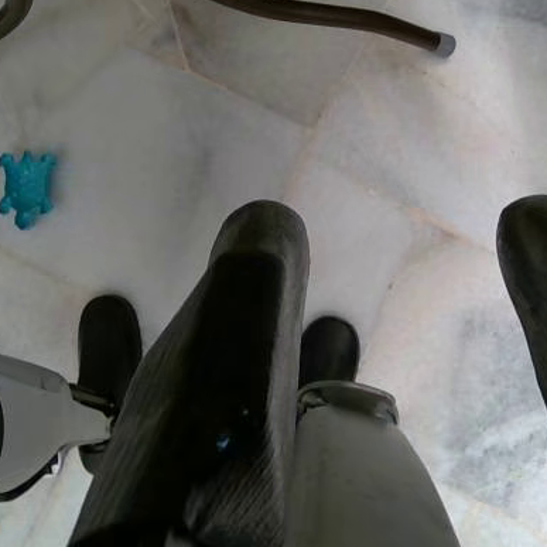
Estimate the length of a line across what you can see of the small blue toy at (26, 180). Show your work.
Actual span ~ 9.0 cm
Endpoints: (26, 151), (26, 229)
Apparent span = 229 - 151 = 78 px
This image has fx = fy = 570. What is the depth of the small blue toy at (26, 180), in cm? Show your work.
Depth = focal length * actual span / apparent span = 570 * 9.0 / 78 = 65.8 cm
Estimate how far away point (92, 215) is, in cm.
65.9
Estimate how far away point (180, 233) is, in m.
0.65
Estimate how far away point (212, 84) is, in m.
0.67
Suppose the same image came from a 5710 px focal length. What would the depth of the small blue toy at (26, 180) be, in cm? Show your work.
Depth = focal length * actual span / apparent span = 5710 * 9.0 / 78 = 658.8 cm
